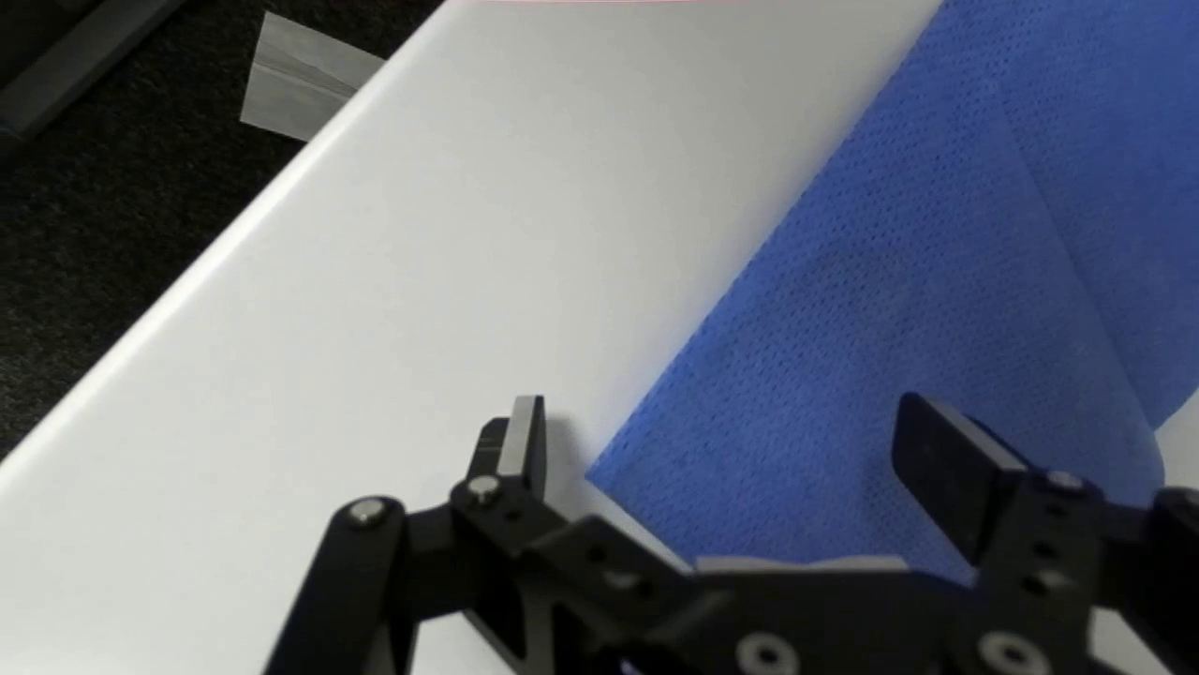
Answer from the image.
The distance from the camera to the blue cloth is 23.5 centimeters.
